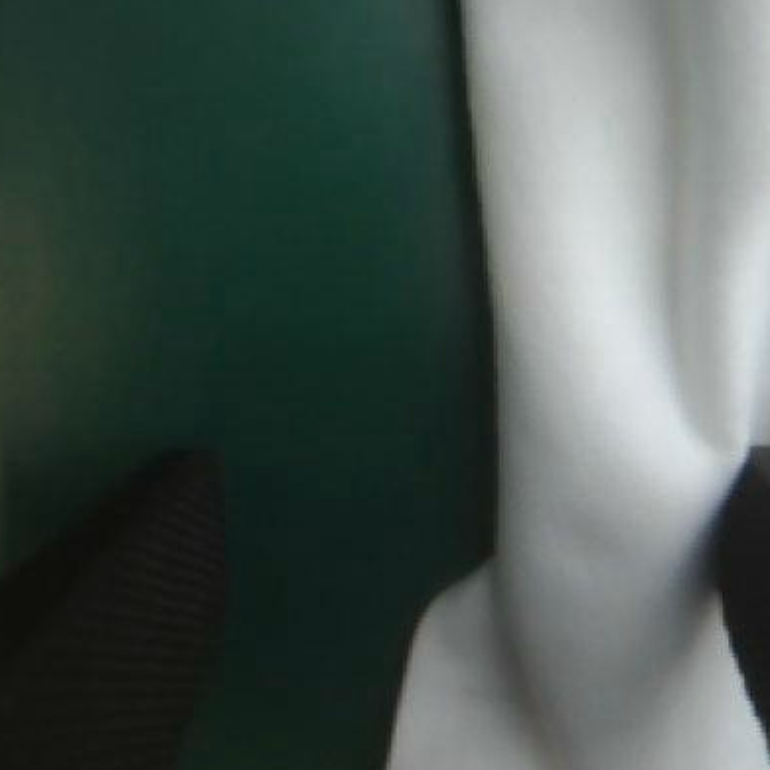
How much should the claw move across and up or down to aim at the T-shirt @ (735,190)?
1: 1.2in left / 1.5in down 2: 1.2in left / 1.5in up 3: 1.2in right / 1.5in down 4: 1.2in right / 1.5in up
4: 1.2in right / 1.5in up

From the tips of the fingers, how far forward along the approach axis is the T-shirt @ (735,190), in inches?
0.5in

